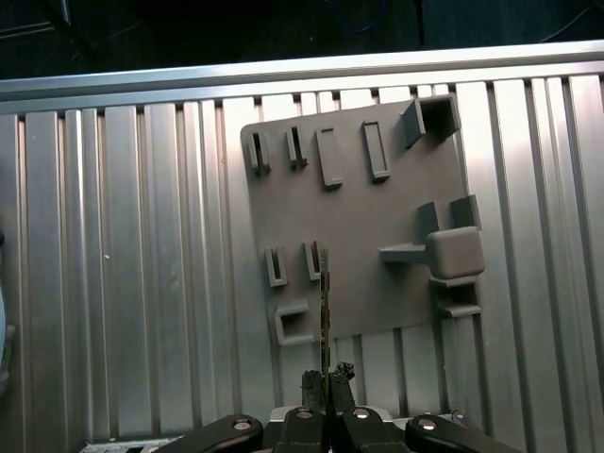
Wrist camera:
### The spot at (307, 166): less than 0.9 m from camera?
yes

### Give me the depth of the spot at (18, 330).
0.352 m

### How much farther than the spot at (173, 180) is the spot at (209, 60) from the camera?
0.827 m

